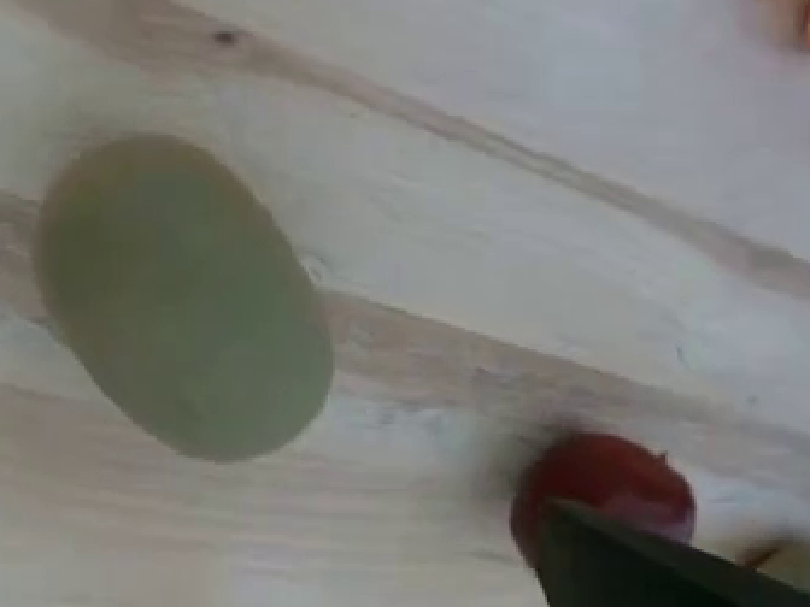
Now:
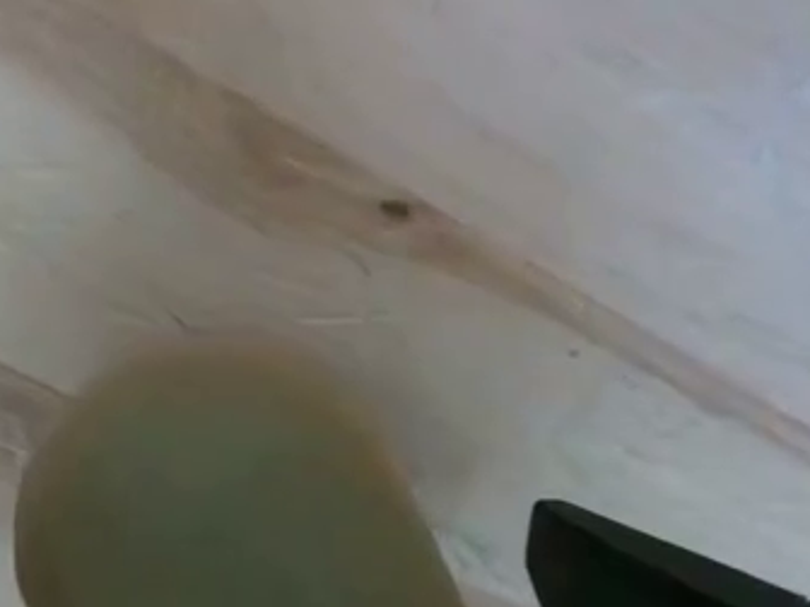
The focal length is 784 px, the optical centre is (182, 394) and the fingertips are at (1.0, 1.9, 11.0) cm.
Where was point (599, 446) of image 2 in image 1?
[379, 175]
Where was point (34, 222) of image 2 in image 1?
out of view
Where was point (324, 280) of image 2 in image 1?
[189, 93]
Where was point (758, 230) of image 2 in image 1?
[443, 8]
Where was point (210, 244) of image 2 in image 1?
[112, 82]
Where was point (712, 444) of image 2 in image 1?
[448, 160]
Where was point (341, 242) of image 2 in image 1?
[192, 65]
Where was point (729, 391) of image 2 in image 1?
[453, 123]
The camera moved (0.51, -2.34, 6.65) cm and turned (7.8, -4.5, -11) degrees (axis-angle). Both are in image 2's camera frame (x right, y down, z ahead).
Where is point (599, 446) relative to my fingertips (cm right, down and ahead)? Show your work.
Match in image 1: (379, 175)
Lens distortion: small
Without the rotation = (379, 175) rotated by (-7.8, 4.5, 11) degrees = (468, 329)
Shift in x = 468 - 599 = -131 px
Pixels from centre = 468 - 182 = 286 px
Depth = (focal length · move right - pixels from centre · move ahead) / shift = (784 · 0.51 - 286 · 6.65) / (-131) = (399.84 - 1901.9) / (-131) = -1502.06 / (-131) = 11.5 cm
Right of the camera = (x - centre x) · depth / focal length = (599 - 182) · 11.5 / 784 = 6.1 cm
Down from the camera = (y - centre y) · depth / focal length = (446 - 394) · 11.5 / 784 = 0.8 cm
Offset = (right, down, depth) - fingertips = (6.1, 0.8, 11.5) - (1.0, 1.9, 11.0) = (5.1, -1.1, 0.5) cm
Between the fingers? no
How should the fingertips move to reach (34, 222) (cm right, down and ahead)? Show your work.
Match in image 1: out of view, so can't triangulate
Depth by eye ≈ 10.8 cm
Right of the camera = (x - centre x) · depth / focal length = (34 - 182) · 10.8 / 784 = -2.0 cm
Down from the camera = (y - centre y) · depth / focal length = (222 - 394) · 10.8 / 784 = -2.4 cm
Offset = (right, down, depth) - fingertips = (-2.0, -2.4, 10.8) - (1.0, 1.9, 11.0) = (-3.0, -4.3, -0.2) cm
Between the fingers? no
